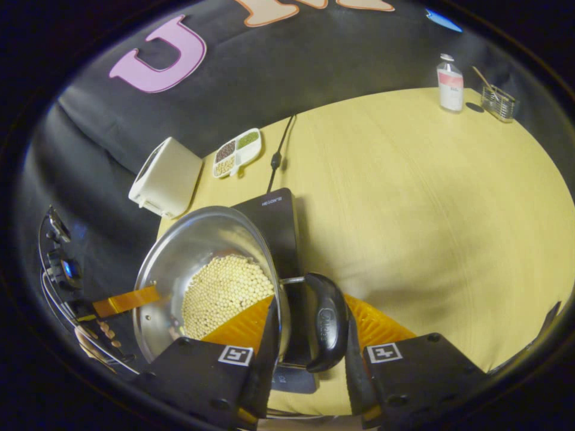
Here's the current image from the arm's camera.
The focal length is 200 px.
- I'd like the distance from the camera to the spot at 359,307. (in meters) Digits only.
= 0.113
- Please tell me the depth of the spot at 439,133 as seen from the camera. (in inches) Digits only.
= 10.4
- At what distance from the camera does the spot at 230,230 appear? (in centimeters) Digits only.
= 21.6
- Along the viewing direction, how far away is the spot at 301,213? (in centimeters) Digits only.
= 32.1
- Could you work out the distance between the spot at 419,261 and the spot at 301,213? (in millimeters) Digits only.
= 203
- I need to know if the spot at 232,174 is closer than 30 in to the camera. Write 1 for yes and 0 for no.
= 1
